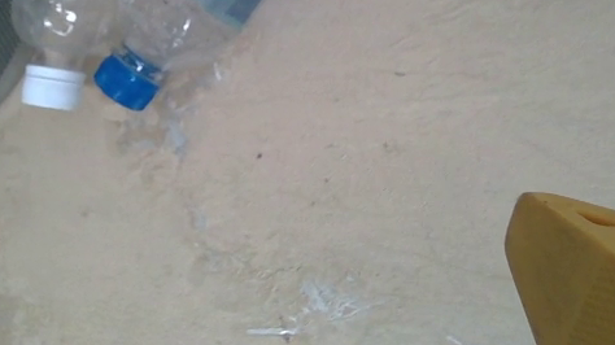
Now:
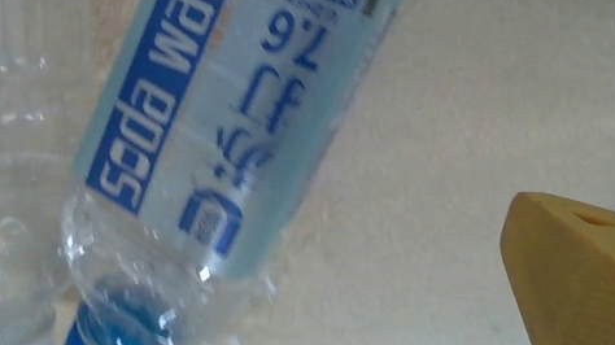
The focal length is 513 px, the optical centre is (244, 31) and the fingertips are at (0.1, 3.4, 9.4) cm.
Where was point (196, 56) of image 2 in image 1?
out of view
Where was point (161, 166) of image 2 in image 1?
out of view
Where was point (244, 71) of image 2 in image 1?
out of view
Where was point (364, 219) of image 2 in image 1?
[278, 39]
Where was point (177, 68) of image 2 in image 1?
out of view
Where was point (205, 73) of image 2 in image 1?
out of view
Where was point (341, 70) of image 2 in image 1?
out of view
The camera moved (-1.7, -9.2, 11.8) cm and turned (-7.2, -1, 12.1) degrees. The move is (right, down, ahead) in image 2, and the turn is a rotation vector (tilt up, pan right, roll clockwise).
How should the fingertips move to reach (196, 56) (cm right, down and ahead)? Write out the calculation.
In image 1: out of view, so can't triangulate
Estimated depth ~ 11.2 cm
Right of the camera = (x - centre x) * depth / focal length = (196 - 244) * 11.2 / 513 = -1.0 cm
Down from the camera = (y - centre y) * depth / focal length = (56 - 31) * 11.2 / 513 = 0.5 cm
From the fingertips = (right, down, depth) - fingertips = (-1.0, 0.5, 11.2) - (0.1, 3.4, 9.4) = (-1.1, -2.9, 1.8) cm
Between the fingers? no
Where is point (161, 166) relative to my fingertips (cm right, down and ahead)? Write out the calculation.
In image 1: out of view, so can't triangulate
Estimated depth ~ 11.6 cm
Right of the camera = (x - centre x) * depth / focal length = (161 - 244) * 11.6 / 513 = -1.9 cm
Down from the camera = (y - centre y) * depth / focal length = (166 - 31) * 11.6 / 513 = 3.1 cm
From the fingertips = (right, down, depth) - fingertips = (-1.9, 3.1, 11.6) - (0.1, 3.4, 9.4) = (-2.0, -0.3, 2.2) cm
Between the fingers? no
